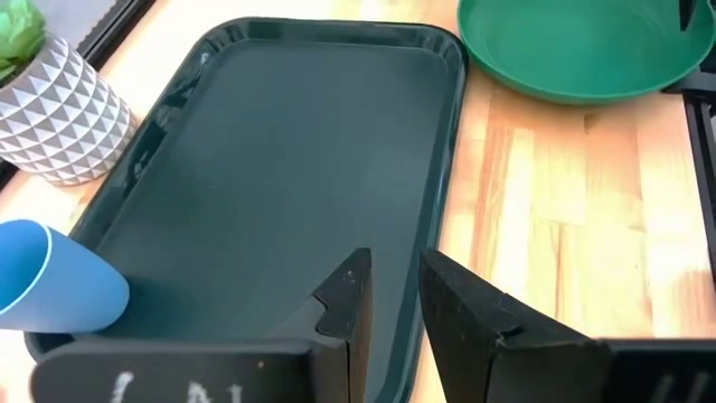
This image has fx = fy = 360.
(1) To reach the cup, does the tray at (282, 171) need to go left or right, judging by the image?
(A) left
(B) right
Solution: A
(2) Moving the gripper 20 cm ahead, are its fingertips carried past the tray at (282, 171)?
(A) No
(B) Yes
Solution: A
(3) vertically in the picture, does the tray at (282, 171) go down or up to reach the cup?
(A) down
(B) up
Solution: A
